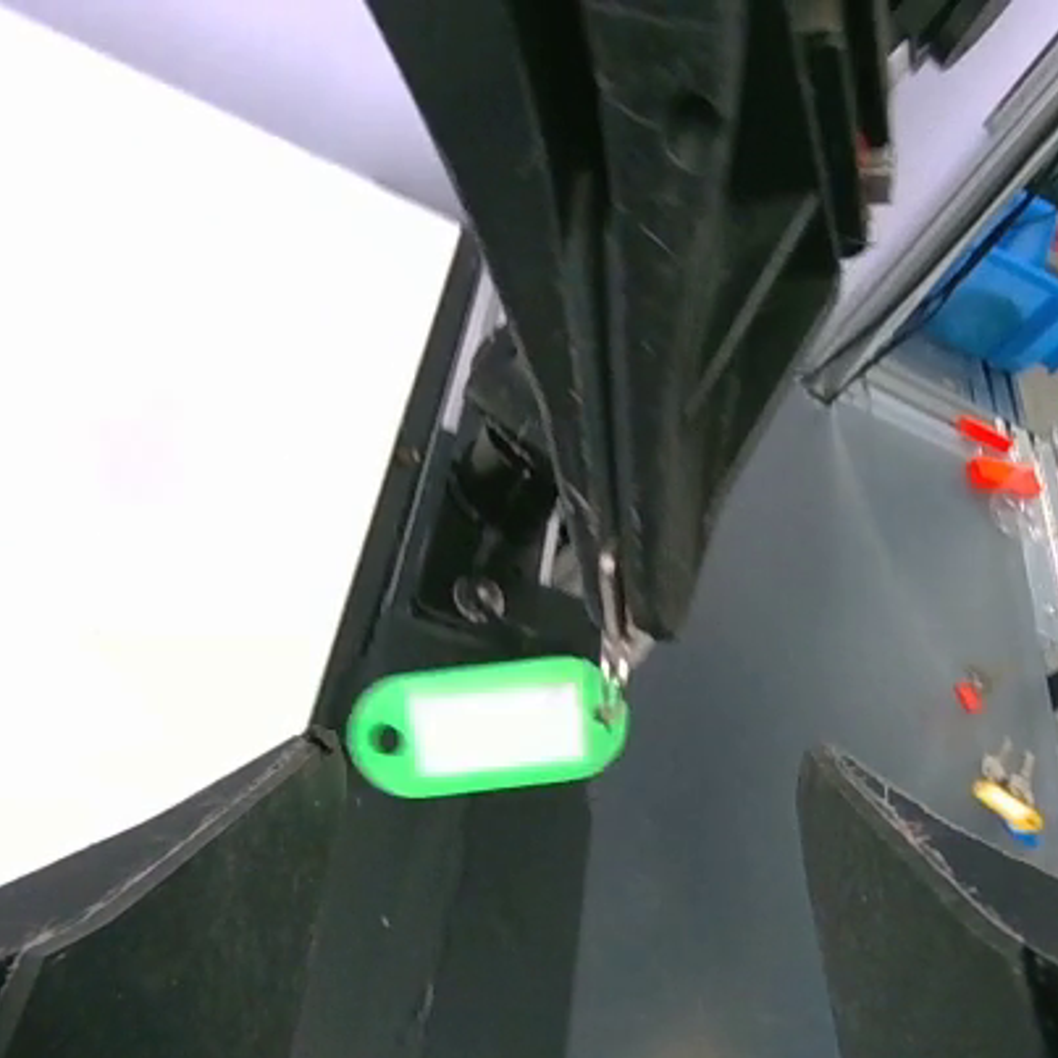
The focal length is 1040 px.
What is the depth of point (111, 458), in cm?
53.9
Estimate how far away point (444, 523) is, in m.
0.603
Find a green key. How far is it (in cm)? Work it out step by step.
Pixel: (486, 728)
Opposite edges: (479, 666), (493, 791)
Size in pixels = √((493 − 479)² + (791 − 666)²) = 126 px
Physical size ≈ 2.1 cm
Distance from the camera = focal length × physical size / size in pixels = 1040 × 2.1 / 126 = 17.3 cm
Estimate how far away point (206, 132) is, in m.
0.693
